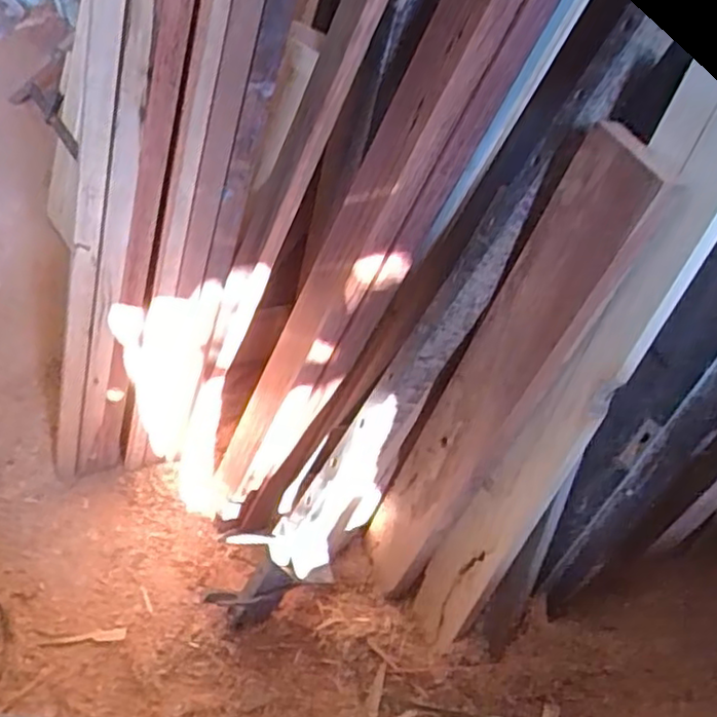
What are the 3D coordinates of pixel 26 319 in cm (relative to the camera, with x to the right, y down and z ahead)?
(-82.0, -9.5, 176.4)

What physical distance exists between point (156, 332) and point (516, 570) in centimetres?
67.3

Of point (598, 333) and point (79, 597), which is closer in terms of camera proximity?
point (598, 333)

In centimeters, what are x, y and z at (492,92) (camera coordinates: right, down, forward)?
(15.5, -30.7, 82.8)

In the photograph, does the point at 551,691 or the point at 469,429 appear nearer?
the point at 469,429

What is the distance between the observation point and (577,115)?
0.78 m

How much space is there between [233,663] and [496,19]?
980 mm

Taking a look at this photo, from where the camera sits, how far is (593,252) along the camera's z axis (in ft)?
2.46

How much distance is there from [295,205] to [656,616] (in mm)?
795

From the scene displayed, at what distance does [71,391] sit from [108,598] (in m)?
0.36

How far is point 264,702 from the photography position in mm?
1088

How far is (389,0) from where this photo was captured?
3.018ft

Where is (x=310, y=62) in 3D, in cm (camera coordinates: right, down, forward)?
(-7.8, -48.6, 117.3)

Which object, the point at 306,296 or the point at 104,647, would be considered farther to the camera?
the point at 104,647

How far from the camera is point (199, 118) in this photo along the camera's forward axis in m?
0.91

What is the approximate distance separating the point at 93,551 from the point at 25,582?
4.85 inches

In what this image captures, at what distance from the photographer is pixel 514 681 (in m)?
1.04

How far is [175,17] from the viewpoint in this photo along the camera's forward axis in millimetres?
796

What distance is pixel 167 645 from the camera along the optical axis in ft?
3.80

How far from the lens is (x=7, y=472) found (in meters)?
1.40

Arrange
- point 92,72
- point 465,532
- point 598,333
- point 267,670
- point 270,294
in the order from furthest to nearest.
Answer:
point 270,294 > point 267,670 > point 465,532 > point 92,72 > point 598,333

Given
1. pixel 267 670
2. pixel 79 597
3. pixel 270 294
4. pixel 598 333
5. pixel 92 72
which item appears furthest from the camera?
pixel 270 294

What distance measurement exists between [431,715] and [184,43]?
0.96m
